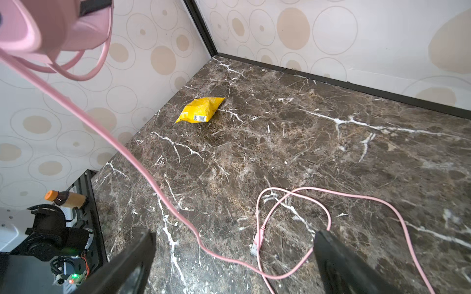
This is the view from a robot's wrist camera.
remaining end effector advance to the plug @ [254, 245]? Answer in centimetres. No need to be exact. Leave out the unit. 14
Compute the up-down displacement of the plug @ [254, 245] from the gripper's pointing axis in the tool frame. Answer in centimetres. No need to be exact. Leave out the unit. Positive means down. 22
In this wrist-cam shot, is the plug @ [254, 245] right of the fingers? yep
